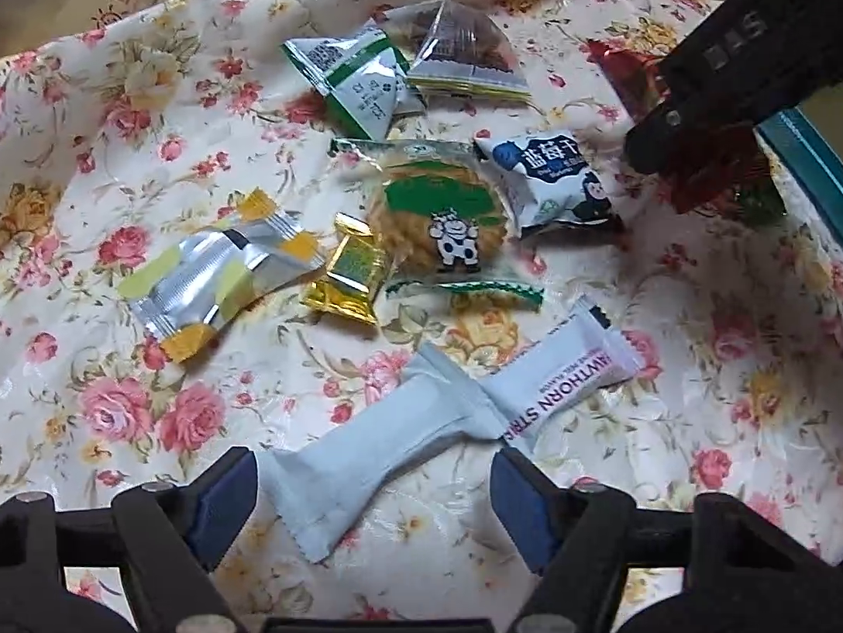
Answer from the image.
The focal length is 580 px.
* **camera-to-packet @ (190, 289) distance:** 207 mm.
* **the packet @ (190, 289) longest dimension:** 73 mm.
